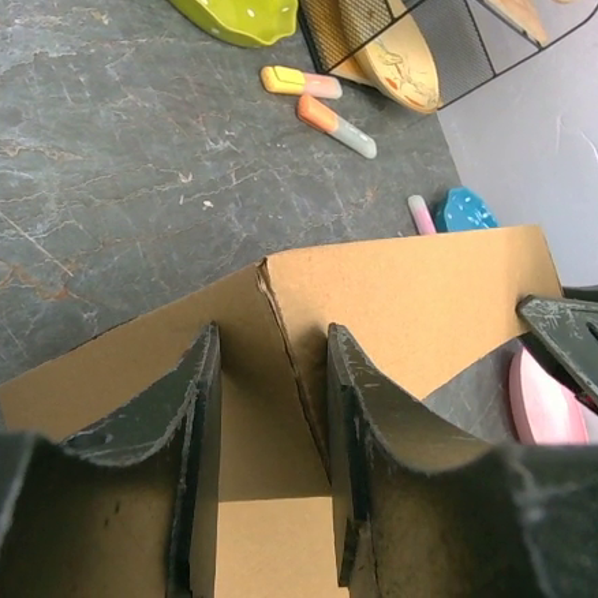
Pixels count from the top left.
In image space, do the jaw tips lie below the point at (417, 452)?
No
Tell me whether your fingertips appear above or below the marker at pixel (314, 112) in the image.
Below
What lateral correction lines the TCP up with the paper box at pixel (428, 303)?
Right by 5.6 cm
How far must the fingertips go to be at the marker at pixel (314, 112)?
39.3 cm
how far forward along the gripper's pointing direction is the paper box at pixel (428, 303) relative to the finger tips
3.8 cm
